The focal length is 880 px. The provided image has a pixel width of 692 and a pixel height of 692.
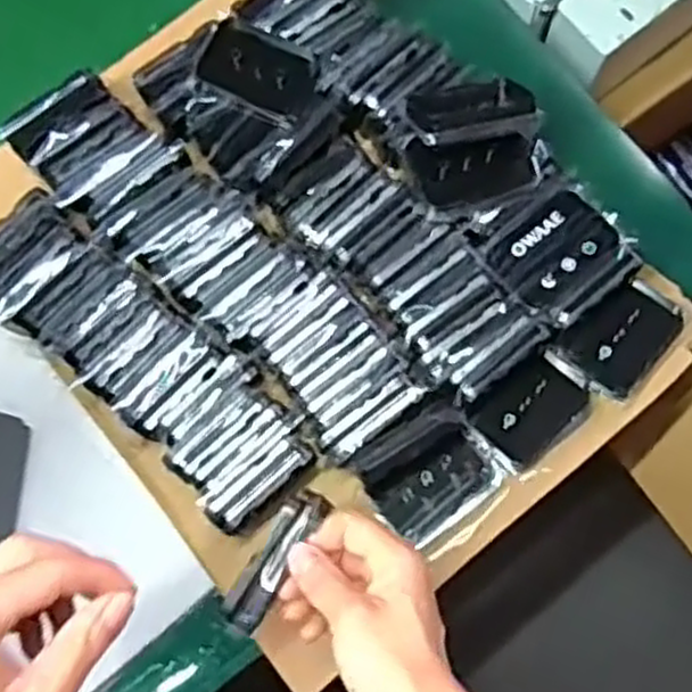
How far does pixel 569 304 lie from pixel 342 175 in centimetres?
19.3

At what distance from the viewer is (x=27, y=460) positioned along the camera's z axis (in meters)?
0.691

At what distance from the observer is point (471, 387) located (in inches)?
24.30

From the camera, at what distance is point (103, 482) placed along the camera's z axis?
0.701 meters

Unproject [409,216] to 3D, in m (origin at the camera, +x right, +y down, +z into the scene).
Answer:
(0.047, -0.097, 0.645)

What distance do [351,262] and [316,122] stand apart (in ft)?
0.366

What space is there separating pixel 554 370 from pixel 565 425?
0.134ft

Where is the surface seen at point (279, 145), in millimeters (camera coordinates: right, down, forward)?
(-49, -152, 655)

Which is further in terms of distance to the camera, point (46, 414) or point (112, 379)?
point (46, 414)

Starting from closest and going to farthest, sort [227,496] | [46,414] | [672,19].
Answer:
[227,496], [46,414], [672,19]

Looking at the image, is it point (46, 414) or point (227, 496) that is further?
point (46, 414)

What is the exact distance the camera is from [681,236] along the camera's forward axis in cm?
69.0

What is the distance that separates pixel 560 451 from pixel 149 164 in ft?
1.220

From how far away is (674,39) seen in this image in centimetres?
82.4

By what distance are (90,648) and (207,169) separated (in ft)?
1.204

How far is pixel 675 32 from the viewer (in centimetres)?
82.4

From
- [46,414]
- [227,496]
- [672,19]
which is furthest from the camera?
[672,19]

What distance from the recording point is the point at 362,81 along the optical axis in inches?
26.01

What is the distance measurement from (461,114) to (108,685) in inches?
19.09

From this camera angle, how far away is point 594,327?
651mm

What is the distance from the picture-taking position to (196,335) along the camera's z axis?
25.15 inches

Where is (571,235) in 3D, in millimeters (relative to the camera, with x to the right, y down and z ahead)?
(161, -80, 614)
